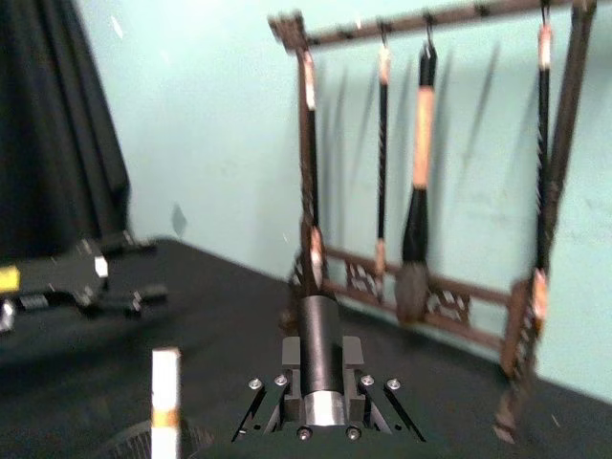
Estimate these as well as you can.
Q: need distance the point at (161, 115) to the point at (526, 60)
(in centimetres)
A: ~65.4 cm
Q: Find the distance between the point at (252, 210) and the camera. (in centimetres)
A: ~63.4 cm
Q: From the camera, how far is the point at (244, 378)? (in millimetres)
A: ~394 mm
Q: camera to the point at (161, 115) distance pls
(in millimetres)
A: ~755 mm
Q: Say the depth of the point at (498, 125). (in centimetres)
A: ~34.0 cm
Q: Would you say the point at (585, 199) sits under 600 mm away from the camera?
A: yes
